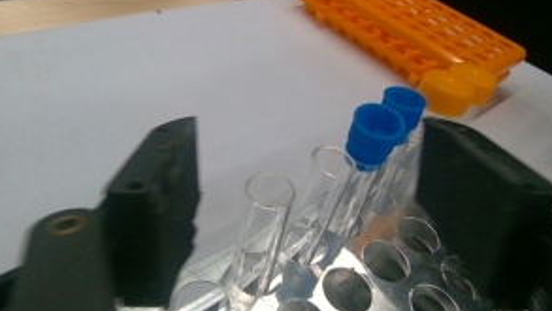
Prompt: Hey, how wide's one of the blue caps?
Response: around 2 cm

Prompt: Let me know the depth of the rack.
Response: around 14 cm

